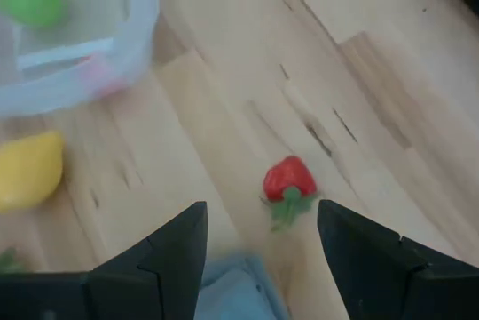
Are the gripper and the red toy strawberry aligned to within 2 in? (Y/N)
Y.

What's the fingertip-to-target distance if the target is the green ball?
9.3 in.

